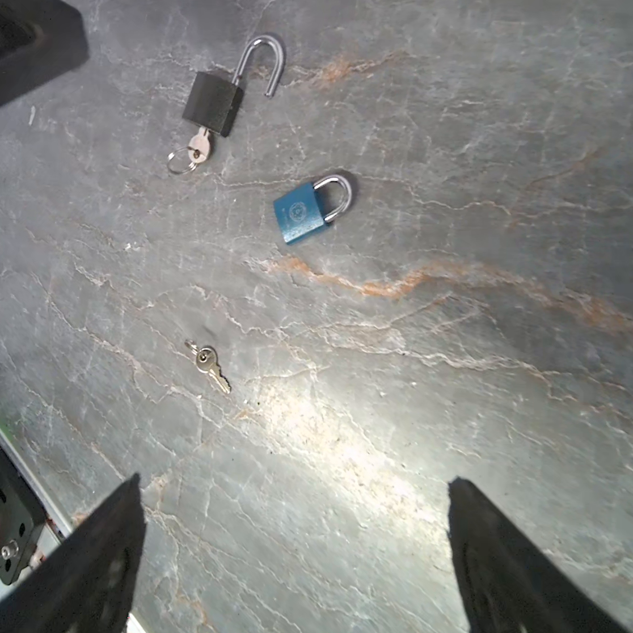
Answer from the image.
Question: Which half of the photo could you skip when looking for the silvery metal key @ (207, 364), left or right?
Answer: right

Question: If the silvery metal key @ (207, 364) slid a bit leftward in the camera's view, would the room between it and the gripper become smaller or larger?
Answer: larger

